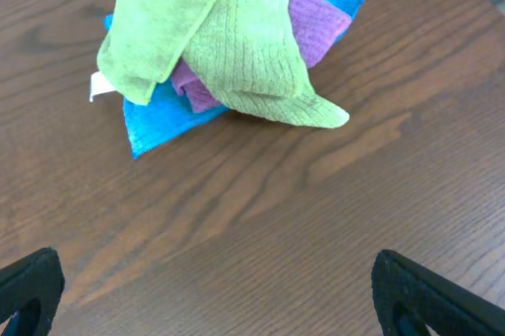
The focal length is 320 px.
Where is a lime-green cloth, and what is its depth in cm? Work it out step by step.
Pixel: (163, 5)
Opposite edges: (116, 0), (186, 44)
Size in the image = √((186 − 116)² + (44 − 0)²) = 83 px
Actual size ≈ 6.7 cm
Distance = focal length × actual size / size in the image = 320 × 6.7 / 83 = 25.8 cm
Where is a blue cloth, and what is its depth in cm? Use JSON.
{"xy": [159, 121], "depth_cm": 29.1}
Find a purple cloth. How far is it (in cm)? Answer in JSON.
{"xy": [319, 20], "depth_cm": 30.2}
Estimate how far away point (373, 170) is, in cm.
28.5
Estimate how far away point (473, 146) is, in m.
0.288
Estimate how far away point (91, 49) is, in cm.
33.4
